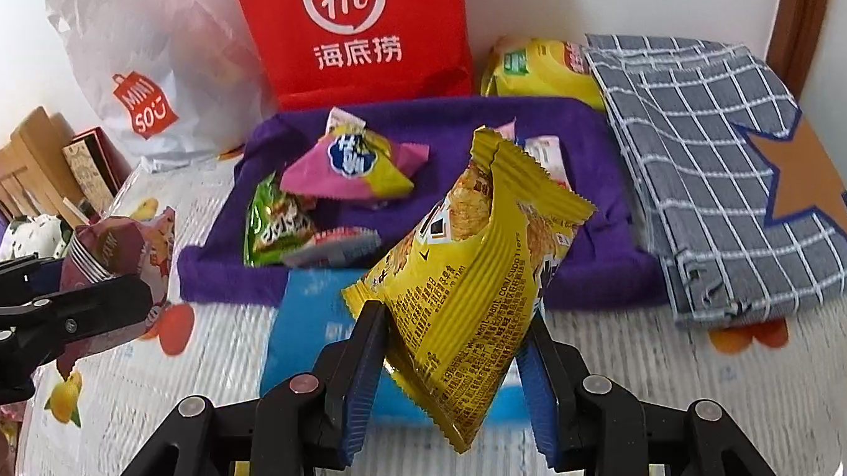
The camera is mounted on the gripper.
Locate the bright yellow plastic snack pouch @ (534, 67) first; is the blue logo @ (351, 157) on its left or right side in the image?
left
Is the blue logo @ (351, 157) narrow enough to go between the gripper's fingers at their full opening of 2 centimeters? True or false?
false
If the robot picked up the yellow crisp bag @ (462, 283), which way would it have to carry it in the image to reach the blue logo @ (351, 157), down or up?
up
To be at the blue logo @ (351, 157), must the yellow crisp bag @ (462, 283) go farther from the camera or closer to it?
farther
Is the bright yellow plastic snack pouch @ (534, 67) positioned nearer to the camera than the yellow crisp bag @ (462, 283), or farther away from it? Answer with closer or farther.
farther
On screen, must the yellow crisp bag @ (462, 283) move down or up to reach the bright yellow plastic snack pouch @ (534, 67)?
up
